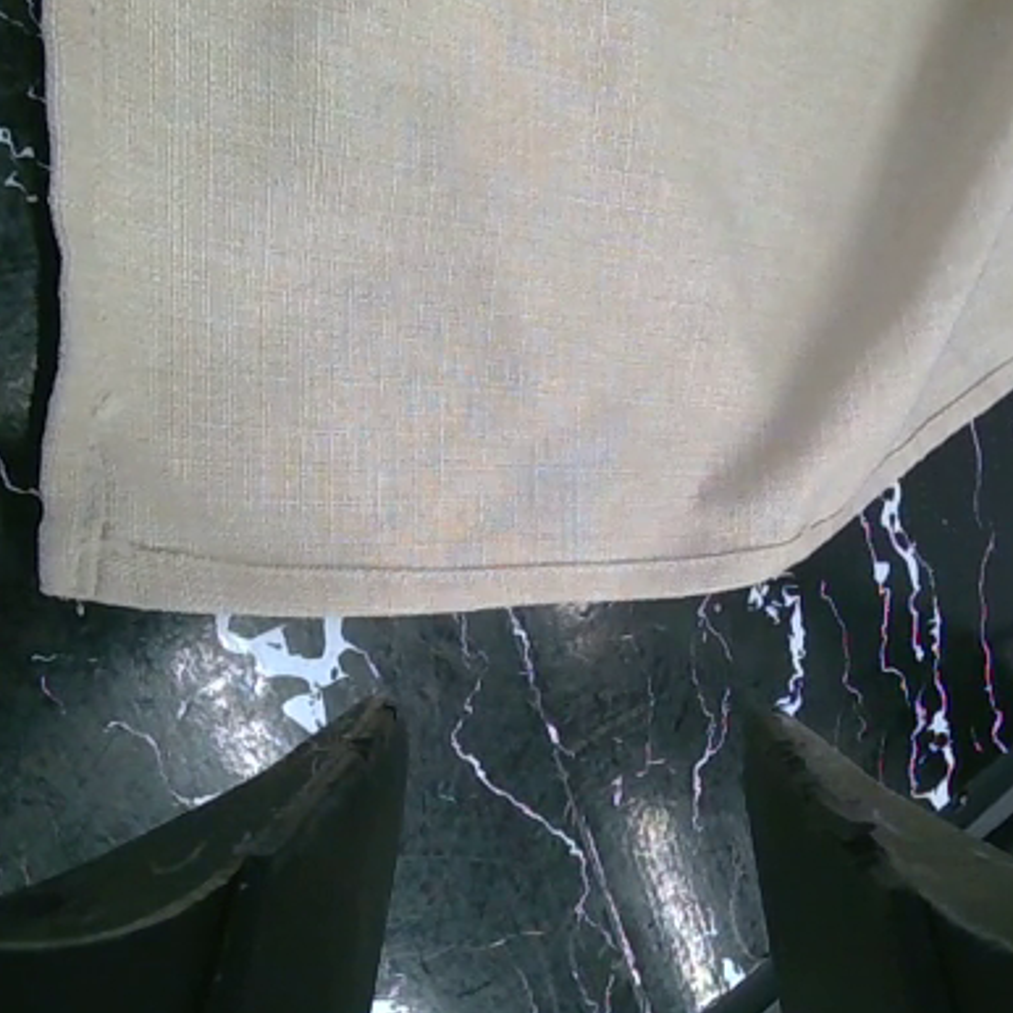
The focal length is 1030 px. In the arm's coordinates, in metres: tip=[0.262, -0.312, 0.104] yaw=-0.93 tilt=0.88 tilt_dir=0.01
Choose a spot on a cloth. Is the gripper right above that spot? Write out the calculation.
Cloth: pixel (499, 282)
Where the gripper would land: (340, 616)
Offset right in the picture ≈ 0.040 m
Offset up in the picture ≈ 0.072 m
Picture right, in the arm's axes = (cos(yaw), sin(yaw)) = (cos(-0.93), sin(-0.93)) = (0.598, -0.802)
Picture up, in the arm's axes = (-sin(yaw), cos(yaw)) = (0.802, 0.598)
Move = offset right × picture right + offset up × picture up = 0.040 × (0.598, -0.802) + 0.072 × (0.802, 0.598) = (0.082, 0.011) m
Goal = tip + move = (0.262, -0.312) + (0.082, 0.011) = (0.344, -0.301) m
Length of the move = √(0.082² + 0.011²) = 0.083 m
Lined up (within 0.02 m)? 0.083 ≥ 0.02, so no
